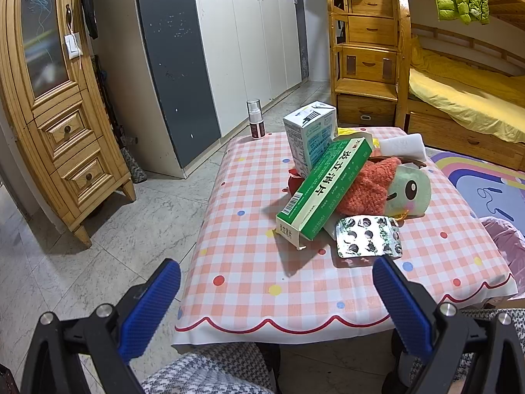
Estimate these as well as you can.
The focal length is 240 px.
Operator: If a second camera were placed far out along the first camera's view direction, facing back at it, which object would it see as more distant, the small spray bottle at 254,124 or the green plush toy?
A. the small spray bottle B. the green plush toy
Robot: B.
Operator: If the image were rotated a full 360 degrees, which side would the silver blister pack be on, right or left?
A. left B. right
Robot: B.
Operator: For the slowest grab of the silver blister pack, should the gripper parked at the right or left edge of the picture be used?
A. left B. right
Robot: A.
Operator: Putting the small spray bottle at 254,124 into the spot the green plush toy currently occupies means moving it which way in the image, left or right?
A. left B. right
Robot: B.
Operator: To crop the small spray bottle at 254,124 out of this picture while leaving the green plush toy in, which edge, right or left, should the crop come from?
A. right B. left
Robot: B.
